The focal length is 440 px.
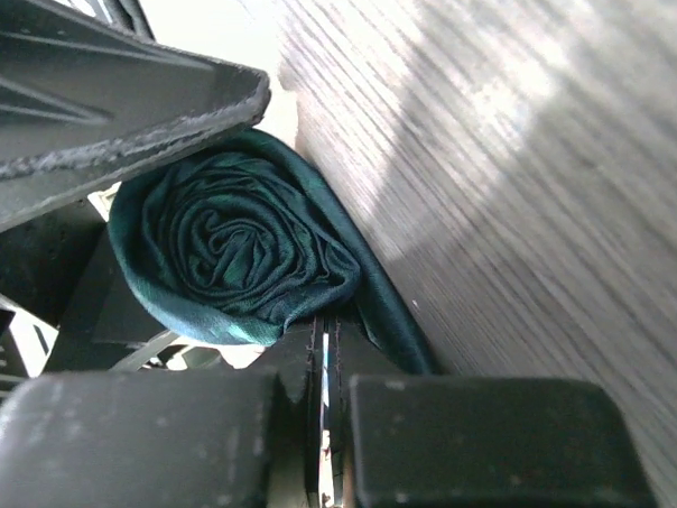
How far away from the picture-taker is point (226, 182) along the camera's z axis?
0.409ft

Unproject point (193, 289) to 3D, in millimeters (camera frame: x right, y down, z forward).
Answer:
(-42, 10, 126)

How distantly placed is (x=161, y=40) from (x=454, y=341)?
24.5 cm

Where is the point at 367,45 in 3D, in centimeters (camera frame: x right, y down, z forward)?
(0.4, -3.1, 6.6)

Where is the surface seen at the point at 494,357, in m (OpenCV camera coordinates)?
(0.030, 0.020, 0.084)

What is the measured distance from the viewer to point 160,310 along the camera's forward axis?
12.5 cm

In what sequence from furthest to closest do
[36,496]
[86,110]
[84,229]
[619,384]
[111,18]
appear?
[111,18], [84,229], [86,110], [619,384], [36,496]

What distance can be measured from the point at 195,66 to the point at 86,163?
3.5 cm

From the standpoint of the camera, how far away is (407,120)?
6.7 centimetres

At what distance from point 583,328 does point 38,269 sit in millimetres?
164

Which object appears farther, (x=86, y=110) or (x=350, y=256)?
(x=350, y=256)

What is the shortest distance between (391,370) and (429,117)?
49 millimetres

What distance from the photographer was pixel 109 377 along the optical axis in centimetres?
3.5

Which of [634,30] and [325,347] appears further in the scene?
[325,347]

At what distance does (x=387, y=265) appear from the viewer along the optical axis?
0.111 m

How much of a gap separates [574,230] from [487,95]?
18 millimetres

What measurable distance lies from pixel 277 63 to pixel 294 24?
21 mm

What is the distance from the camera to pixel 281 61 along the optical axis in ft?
0.330

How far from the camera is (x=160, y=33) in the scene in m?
0.238

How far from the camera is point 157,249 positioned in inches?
5.03

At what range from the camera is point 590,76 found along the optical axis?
0.038 meters

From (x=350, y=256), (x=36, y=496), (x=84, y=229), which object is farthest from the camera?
(x=84, y=229)
